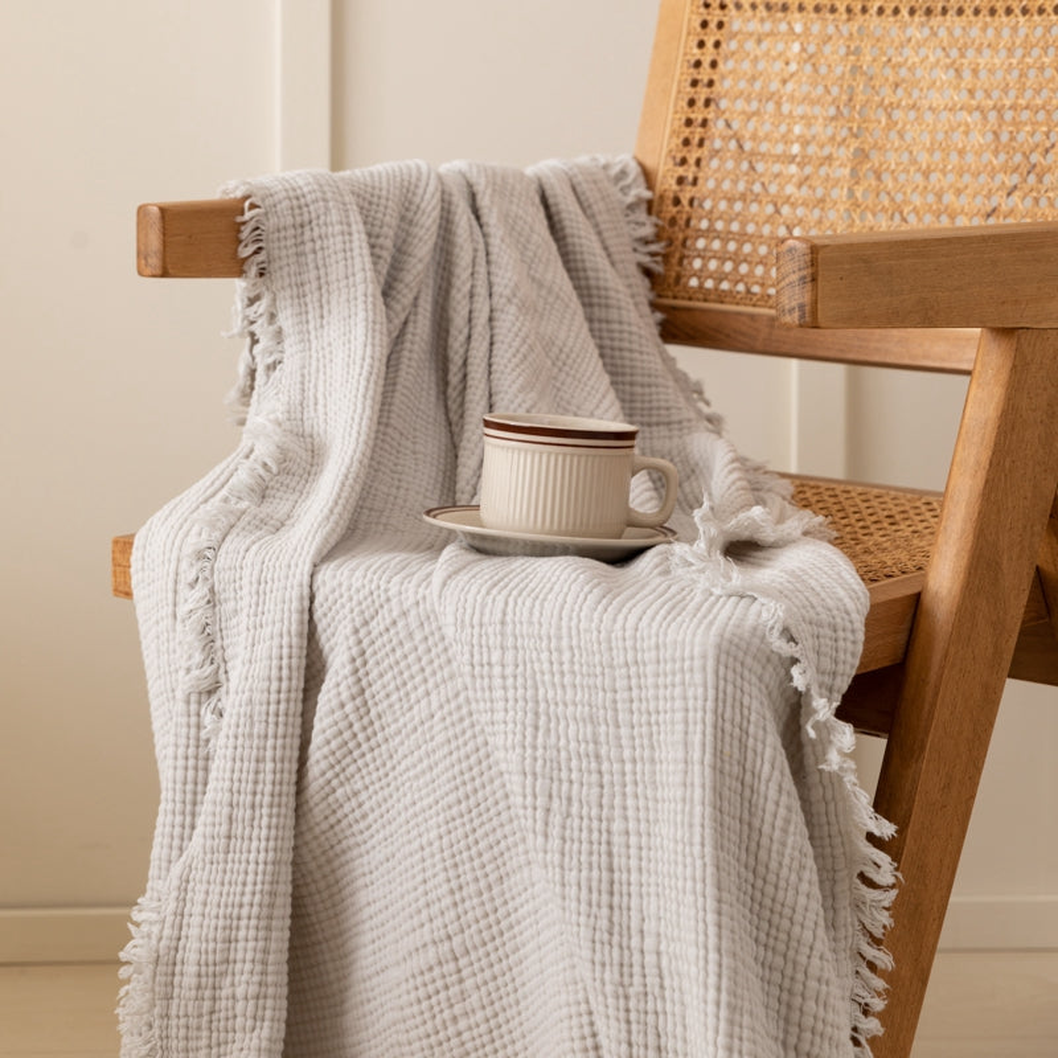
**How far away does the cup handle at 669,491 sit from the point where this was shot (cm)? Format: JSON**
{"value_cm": 146.0}

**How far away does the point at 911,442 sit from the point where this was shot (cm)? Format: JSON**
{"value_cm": 215.0}

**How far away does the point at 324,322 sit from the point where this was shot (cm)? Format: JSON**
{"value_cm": 151.8}

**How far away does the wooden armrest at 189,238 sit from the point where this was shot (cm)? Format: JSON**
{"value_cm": 143.4}

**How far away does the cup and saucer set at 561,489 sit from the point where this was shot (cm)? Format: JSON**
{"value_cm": 139.5}

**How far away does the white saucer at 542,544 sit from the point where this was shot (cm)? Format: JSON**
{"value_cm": 140.1}

